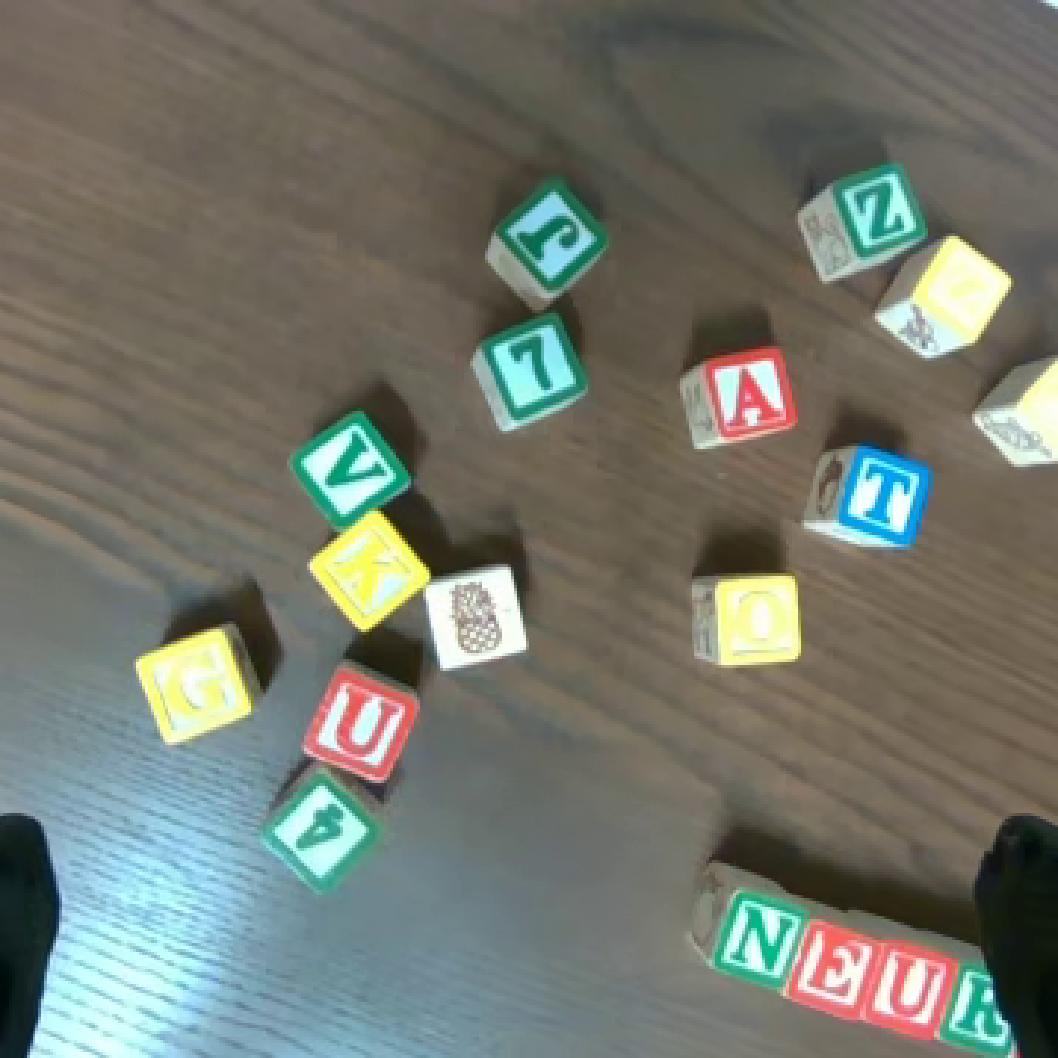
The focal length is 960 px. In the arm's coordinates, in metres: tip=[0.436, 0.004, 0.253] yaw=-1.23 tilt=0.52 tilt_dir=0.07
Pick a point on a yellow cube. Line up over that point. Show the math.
Yellow cube: at (367, 571)
Going straight down, the gripper lands at: (397, 658)
Error right in the picture ≈ -0.011 m
Error up in the picture ≈ 0.032 m
Picture right, in the arm's axes = (cos(yaw), sin(yaw)) = (cos(-1.23), sin(-1.23)) = (0.334, -0.942)
Picture up, in the arm's axes = (-sin(yaw), cos(yaw)) = (0.942, 0.334)
Move = error right × picture right + error up × picture up = -0.011 × (0.334, -0.942) + 0.032 × (0.942, 0.334) = (0.026, 0.021) m
Goal = tip + move = (0.436, 0.004) + (0.026, 0.021) = (0.462, 0.025) m
Length of the move = √(0.026² + 0.021²) = 0.033 m
Lined up before moving (within 0.02 m)? 0.033 ≥ 0.02, so no
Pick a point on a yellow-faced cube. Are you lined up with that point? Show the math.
Yellow-faced cube: at (743, 604)
Going straight down, the gripper lands at: (397, 658)
Error right in the picture ≈ 0.119 m
Error up in the picture ≈ 0.021 m
Picture right, in the arm's axes = (cos(yaw), sin(yaw)) = (cos(-1.23), sin(-1.23)) = (0.334, -0.942)
Picture up, in the arm's axes = (-sin(yaw), cos(yaw)) = (0.942, 0.334)
Move = error right × picture right + error up × picture up = 0.119 × (0.334, -0.942) + 0.021 × (0.942, 0.334) = (0.060, -0.105) m
Goal = tip + move = (0.436, 0.004) + (0.060, -0.105) = (0.496, -0.101) m
Length of the move = √(0.060² + (-0.105)²) = 0.121 m
Lined up (within 0.02 m)? 0.121 ≥ 0.02, so no
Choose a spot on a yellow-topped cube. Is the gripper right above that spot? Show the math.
Yellow-topped cube: at (953, 285)
Going straight down, the gripper lands at: (397, 658)
Error right in the picture ≈ 0.198 m
Error up in the picture ≈ 0.139 m
Picture right, in the arm's axes = (cos(yaw), sin(yaw)) = (cos(-1.23), sin(-1.23)) = (0.334, -0.942)
Picture up, in the arm's axes = (-sin(yaw), cos(yaw)) = (0.942, 0.334)
Move = error right × picture right + error up × picture up = 0.198 × (0.334, -0.942) + 0.139 × (0.942, 0.334) = (0.197, -0.140) m
Goal = tip + move = (0.436, 0.004) + (0.197, -0.140) = (0.633, -0.136) m
Length of the move = √(0.197² + (-0.140)²) = 0.242 m
Lined up (within 0.02 m)? 0.242 ≥ 0.02, so no
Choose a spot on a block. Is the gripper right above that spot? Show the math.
Block: at (1044, 412)
Going straight down, the gripper lands at: (397, 658)
Error right in the picture ≈ 0.235 m
Error up in the picture ≈ 0.094 m
Picture right, in the arm's axes = (cos(yaw), sin(yaw)) = (cos(-1.23), sin(-1.23)) = (0.334, -0.942)
Picture up, in the arm's axes = (-sin(yaw), cos(yaw)) = (0.942, 0.334)
Move = error right × picture right + error up × picture up = 0.235 × (0.334, -0.942) + 0.094 × (0.942, 0.334) = (0.167, -0.190) m
Goal = tip + move = (0.436, 0.004) + (0.167, -0.190) = (0.603, -0.186) m
Length of the move = √(0.167² + (-0.190)²) = 0.253 m
Lined up (within 0.02 m)? 0.253 ≥ 0.02, so no
